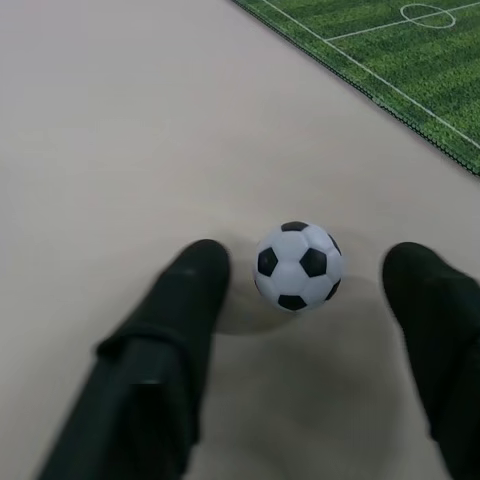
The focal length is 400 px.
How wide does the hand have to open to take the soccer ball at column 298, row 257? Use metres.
0.022 metres.
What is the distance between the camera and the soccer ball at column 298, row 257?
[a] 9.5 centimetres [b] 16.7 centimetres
a
